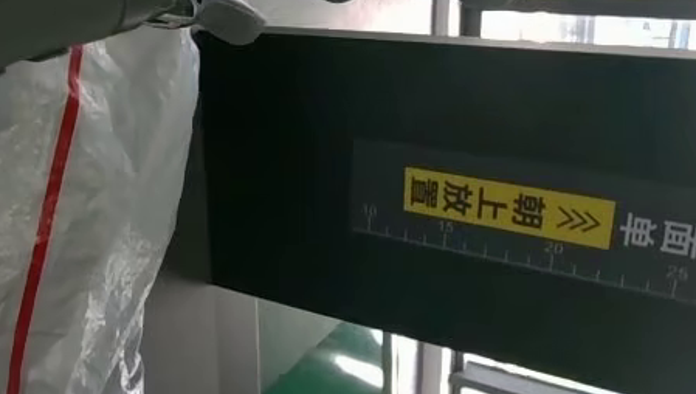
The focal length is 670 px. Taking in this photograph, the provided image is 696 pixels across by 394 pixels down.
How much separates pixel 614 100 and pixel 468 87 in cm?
6.2

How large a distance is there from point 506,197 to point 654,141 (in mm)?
67

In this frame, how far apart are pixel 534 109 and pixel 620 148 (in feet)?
0.128

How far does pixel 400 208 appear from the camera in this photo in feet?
1.081

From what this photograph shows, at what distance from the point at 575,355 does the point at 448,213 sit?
8.6 cm

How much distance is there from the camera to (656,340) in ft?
0.942

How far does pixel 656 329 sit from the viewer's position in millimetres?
286

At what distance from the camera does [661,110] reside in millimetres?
265

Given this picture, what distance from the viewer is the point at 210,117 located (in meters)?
0.371

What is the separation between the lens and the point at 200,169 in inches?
14.92

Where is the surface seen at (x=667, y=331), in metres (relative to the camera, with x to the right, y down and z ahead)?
(0.134, 0.056, 0.284)

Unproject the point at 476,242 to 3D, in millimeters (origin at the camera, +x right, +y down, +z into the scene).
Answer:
(60, 21, 315)

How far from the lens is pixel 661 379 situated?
0.290m

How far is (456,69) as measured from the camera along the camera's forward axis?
30.0cm

